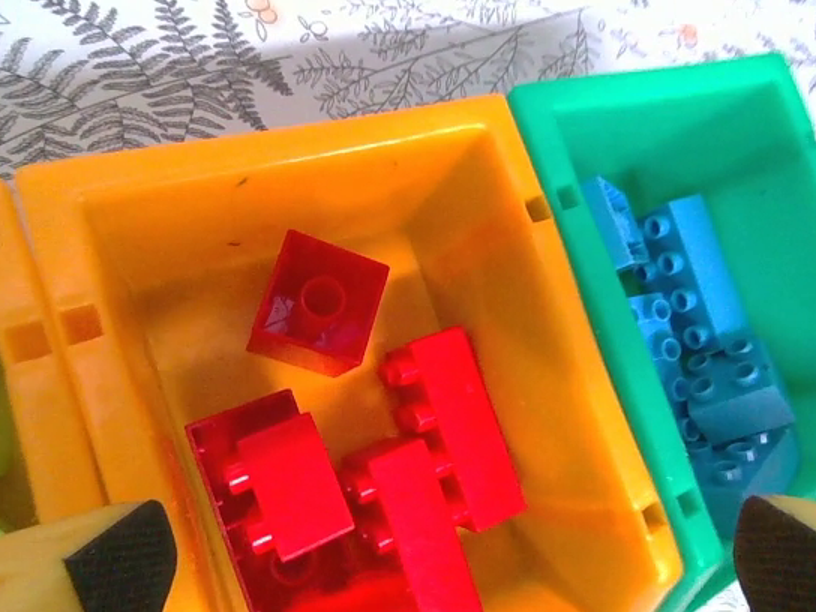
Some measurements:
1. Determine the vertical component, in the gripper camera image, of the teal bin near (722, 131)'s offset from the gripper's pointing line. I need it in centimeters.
up: 3.8 cm
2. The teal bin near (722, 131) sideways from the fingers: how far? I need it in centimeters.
right: 10.3 cm
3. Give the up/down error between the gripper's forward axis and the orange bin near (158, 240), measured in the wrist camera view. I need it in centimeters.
up: 2.4 cm
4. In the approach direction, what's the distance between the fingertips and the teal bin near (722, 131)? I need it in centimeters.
approx. 15.8 cm
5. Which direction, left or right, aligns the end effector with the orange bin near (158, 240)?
left
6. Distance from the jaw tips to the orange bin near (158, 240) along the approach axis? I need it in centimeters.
approx. 7.0 cm
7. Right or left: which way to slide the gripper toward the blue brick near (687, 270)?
right
